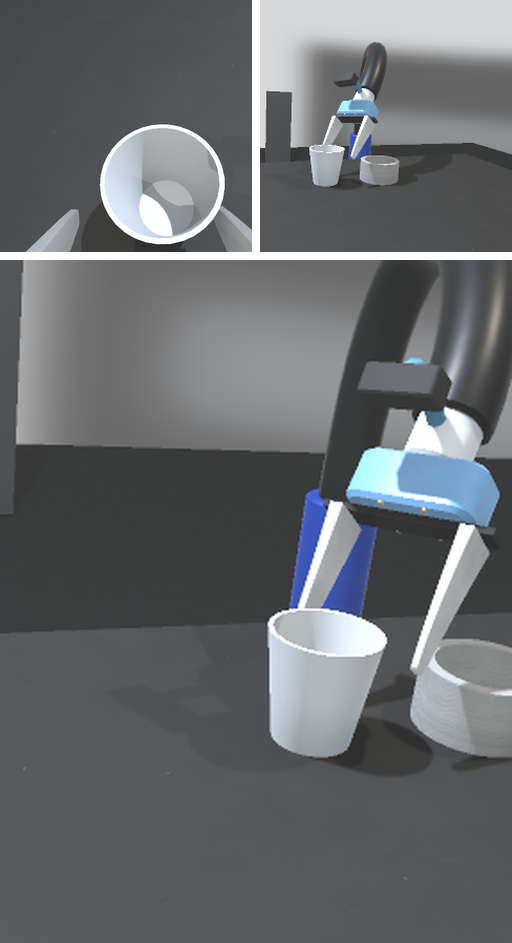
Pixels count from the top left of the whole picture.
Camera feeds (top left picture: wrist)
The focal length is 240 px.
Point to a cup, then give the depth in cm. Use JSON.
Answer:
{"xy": [162, 184], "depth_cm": 22.4}

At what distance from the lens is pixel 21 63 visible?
0.37 m

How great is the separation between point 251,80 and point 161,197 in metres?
0.18

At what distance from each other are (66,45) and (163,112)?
0.21 meters

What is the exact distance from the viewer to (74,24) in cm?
40.7

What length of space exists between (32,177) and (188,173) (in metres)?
0.17

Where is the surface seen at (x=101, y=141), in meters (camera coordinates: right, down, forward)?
(-0.027, 0.018, 0.268)

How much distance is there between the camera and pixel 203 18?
35.4 centimetres

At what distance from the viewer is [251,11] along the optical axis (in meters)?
0.34

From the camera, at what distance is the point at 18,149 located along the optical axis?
28.5 centimetres

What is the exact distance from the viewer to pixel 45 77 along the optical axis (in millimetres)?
347

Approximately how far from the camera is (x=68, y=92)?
322mm

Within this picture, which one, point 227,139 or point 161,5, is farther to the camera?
point 161,5

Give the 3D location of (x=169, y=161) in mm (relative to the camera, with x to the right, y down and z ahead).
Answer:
(37, 30, 200)

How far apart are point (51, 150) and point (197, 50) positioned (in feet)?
0.75

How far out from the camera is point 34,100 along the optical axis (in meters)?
0.33
